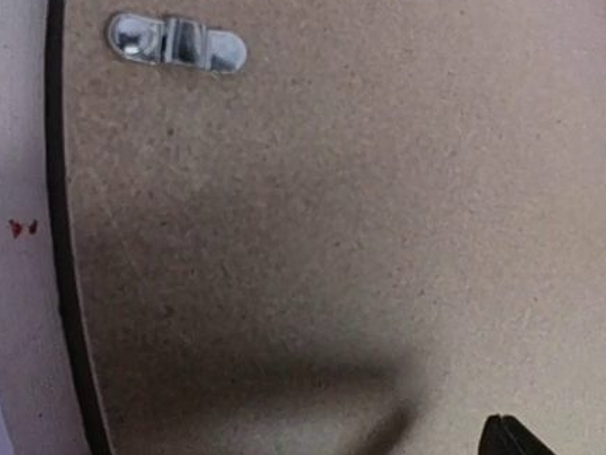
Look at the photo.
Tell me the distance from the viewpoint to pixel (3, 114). I'd estimate 77 mm.
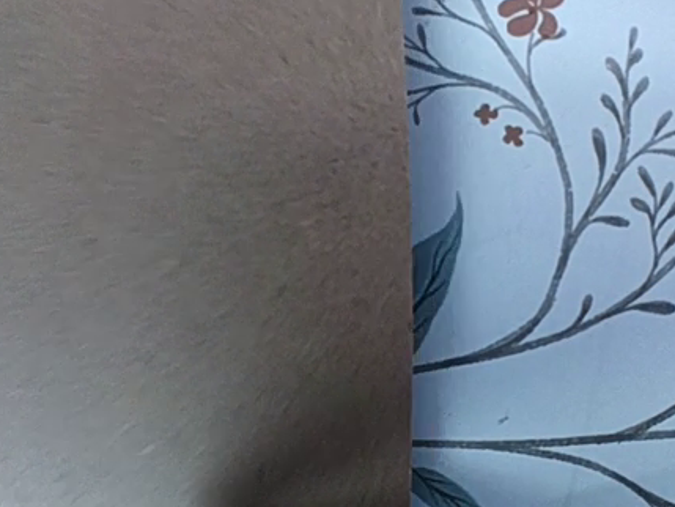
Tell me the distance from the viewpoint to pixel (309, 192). I'd estimate 103 mm.
